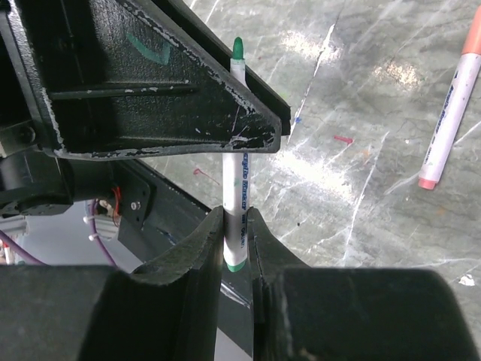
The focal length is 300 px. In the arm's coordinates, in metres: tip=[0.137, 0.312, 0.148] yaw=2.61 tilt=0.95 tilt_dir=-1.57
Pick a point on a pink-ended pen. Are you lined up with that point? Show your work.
Pink-ended pen: at (467, 71)
Going straight down, the gripper lands at: (331, 187)
Offset right in the image ≈ 0.091 m
Offset up in the image ≈ 0.085 m
Image right, in the arm's axes = (cos(yaw), sin(yaw)) = (cos(2.61), sin(2.61)) = (-0.862, 0.507)
Image up, in the arm's axes = (-sin(yaw), cos(yaw)) = (-0.507, -0.862)
Move = offset right × image right + offset up × image up = 0.091 × (-0.862, 0.507) + 0.085 × (-0.507, -0.862) = (-0.122, -0.027) m
New position = tip + move = (0.137, 0.312) + (-0.122, -0.027) = (0.015, 0.285) m
Length of the move = √((-0.122)² + (-0.027)²) = 0.125 m
Lined up (within 0.02 m)? 0.125 ≥ 0.02, so no
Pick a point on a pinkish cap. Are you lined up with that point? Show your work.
Pinkish cap: at (428, 184)
Going straight down, the gripper lands at: (331, 187)
Offset right in the image ≈ 0.073 m
Offset up in the image ≈ 0.009 m
Image right, in the arm's axes = (cos(yaw), sin(yaw)) = (cos(2.61), sin(2.61)) = (-0.862, 0.507)
Image up, in the arm's axes = (-sin(yaw), cos(yaw)) = (-0.507, -0.862)
Move = offset right × image right + offset up × image up = 0.073 × (-0.862, 0.507) + 0.009 × (-0.507, -0.862) = (-0.067, 0.029) m
New position = tip + move = (0.137, 0.312) + (-0.067, 0.029) = (0.070, 0.341) m
Length of the move = √((-0.067)² + 0.029²) = 0.073 m
Lined up (within 0.02 m)? 0.073 ≥ 0.02, so no
